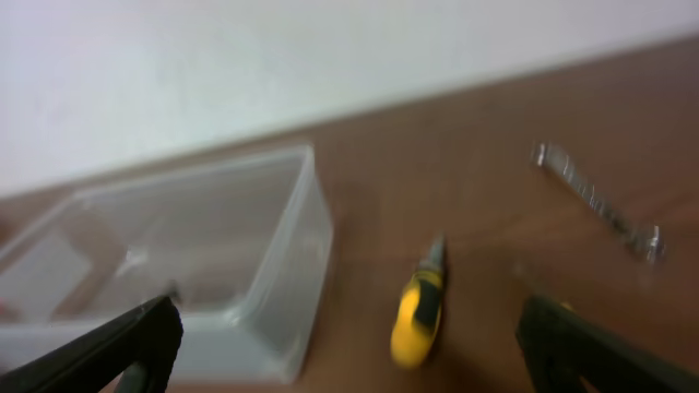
| grip width for the yellow-and-black screwdriver (inches) | 1.1 |
| Euclidean distance the yellow-and-black screwdriver seen at (416, 326) to the container seen at (214, 229) (inches) | 10.8 |
| the yellow-and-black screwdriver vs the container closest | yellow-and-black screwdriver |
